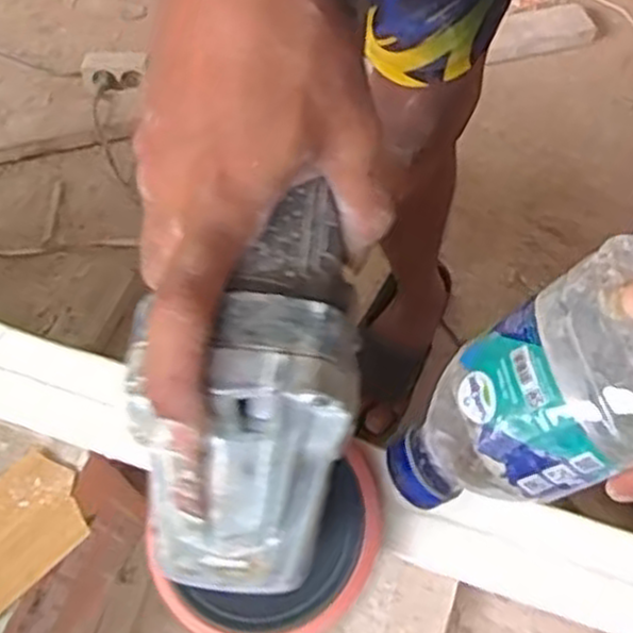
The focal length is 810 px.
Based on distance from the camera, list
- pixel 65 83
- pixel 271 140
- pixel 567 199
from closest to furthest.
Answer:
pixel 271 140 → pixel 567 199 → pixel 65 83

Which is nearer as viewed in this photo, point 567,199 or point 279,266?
point 279,266

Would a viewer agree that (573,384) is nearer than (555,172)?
Yes

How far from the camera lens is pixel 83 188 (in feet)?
3.969

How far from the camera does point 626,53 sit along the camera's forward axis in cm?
127.6

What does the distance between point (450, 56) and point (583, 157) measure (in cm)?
68.6

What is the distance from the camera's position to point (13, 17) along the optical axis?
138.9 centimetres

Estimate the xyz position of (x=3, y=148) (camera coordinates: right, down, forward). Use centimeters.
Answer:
(-46.5, -25.2, 122.3)

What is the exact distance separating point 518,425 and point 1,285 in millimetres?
1048

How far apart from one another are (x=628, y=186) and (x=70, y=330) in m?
0.823

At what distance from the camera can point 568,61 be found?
1.323 metres

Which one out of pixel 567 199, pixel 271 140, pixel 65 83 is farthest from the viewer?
pixel 65 83

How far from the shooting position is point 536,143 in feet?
4.241

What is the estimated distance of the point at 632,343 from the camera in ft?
0.791

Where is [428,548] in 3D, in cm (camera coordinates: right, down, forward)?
(4.5, 9.2, 33.1)

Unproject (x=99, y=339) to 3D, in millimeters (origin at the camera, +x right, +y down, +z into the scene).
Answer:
(-286, 29, 1100)

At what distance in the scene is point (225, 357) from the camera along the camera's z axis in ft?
0.803

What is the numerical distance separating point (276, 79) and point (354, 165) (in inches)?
1.62

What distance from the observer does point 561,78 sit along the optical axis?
131.7 centimetres

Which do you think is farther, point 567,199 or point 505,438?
point 567,199

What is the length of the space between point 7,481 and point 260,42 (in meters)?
0.622

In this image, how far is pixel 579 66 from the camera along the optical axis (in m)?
1.311

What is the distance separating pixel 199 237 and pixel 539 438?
12.2cm
